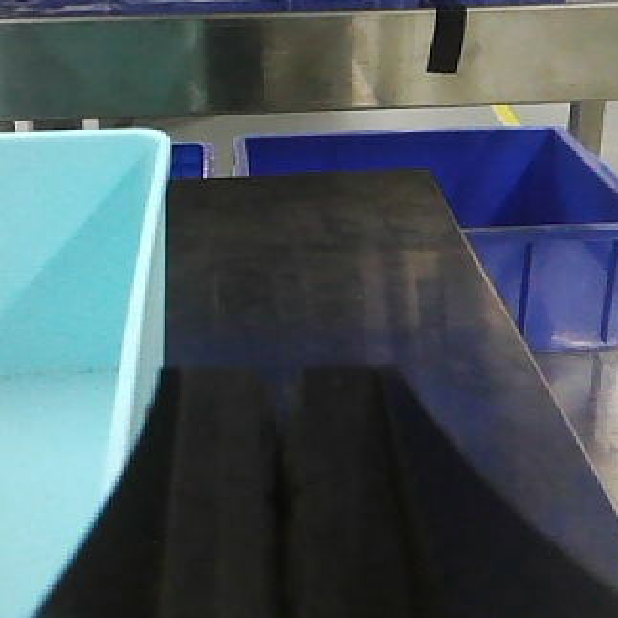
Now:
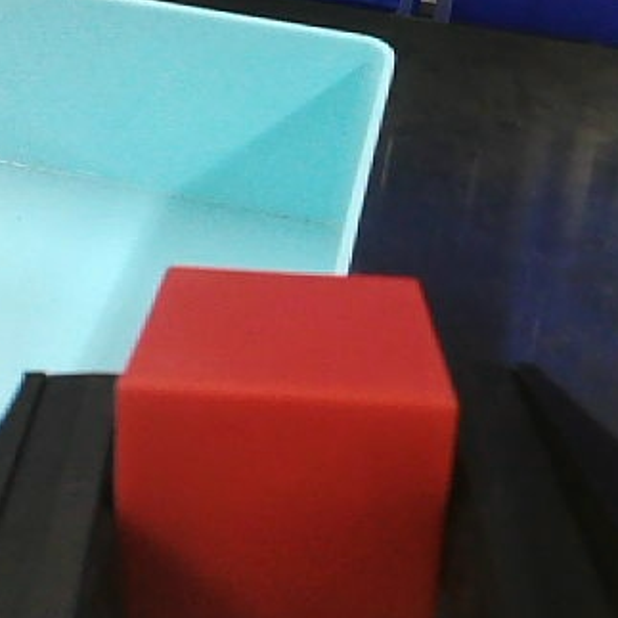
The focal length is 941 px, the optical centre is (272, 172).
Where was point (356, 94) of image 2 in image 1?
[140, 197]
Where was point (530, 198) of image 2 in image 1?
[358, 302]
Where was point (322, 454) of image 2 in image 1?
out of view
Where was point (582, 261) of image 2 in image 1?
[427, 345]
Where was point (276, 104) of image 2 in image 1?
[52, 230]
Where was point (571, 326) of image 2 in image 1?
[433, 408]
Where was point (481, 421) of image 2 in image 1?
on the gripper
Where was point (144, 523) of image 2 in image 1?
out of view
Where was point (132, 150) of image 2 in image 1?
out of view
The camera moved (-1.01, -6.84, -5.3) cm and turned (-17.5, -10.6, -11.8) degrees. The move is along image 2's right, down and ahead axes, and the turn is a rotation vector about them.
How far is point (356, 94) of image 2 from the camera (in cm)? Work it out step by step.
In image 1: (140, 197)
Lens distortion: small
Without the rotation = (140, 197) rotated by (17.5, 10.6, 11.8) degrees = (341, -106)
Parallax in y = -106 - 94 = -200 px
Pixels from centre = -106 - 172 = -278 px
Depth = (focal length * move down - pixels from centre * move ahead) / parallax = (941 * (-6.84) - (-278) * (-5.3)) / (-200) = (-6436.44 - 1473.4) / (-200) = -7909.84 / (-200) = 39.5 cm
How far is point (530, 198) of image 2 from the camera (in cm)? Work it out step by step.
In image 1: (358, 302)
Lens distortion: small
Without the rotation = (358, 302) rotated by (17.5, 10.6, 11.8) degrees = (540, 47)
Parallax in y = 47 - 198 = -151 px
Pixels from centre = 47 - 172 = -125 px
Depth = (focal length * move down - pixels from centre * move ahead) / parallax = (941 * (-6.84) - (-125) * (-5.3)) / (-151) = (-6436.44 - 662.5) / (-151) = -7098.94 / (-151) = 47.0 cm
